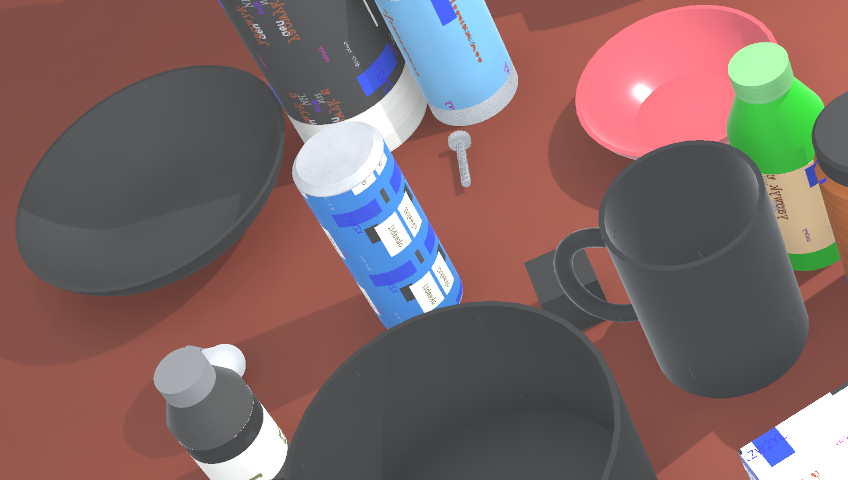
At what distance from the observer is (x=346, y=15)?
1.025 metres

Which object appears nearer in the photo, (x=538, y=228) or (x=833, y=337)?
(x=833, y=337)

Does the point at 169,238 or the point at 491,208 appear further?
the point at 169,238

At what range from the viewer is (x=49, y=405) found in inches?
41.77

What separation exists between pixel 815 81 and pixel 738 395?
22.4cm

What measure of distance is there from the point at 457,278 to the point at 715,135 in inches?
6.84

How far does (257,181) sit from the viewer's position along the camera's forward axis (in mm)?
1112

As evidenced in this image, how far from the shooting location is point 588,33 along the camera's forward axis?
3.616 ft

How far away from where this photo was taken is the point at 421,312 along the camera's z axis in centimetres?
96.8

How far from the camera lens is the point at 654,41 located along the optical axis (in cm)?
104.3

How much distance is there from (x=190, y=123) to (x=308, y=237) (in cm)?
14.9

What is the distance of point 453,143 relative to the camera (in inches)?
42.04

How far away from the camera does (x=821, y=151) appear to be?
80.0 centimetres

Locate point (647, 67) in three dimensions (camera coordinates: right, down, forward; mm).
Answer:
(137, -106, 1044)

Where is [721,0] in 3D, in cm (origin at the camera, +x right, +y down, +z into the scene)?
(18.8, -15.2, 107.7)

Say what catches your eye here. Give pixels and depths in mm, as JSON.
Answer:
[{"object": "bottle", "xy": [782, 148], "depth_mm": 848}, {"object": "bolt", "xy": [460, 147], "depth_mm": 1062}]

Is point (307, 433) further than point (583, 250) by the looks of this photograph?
No
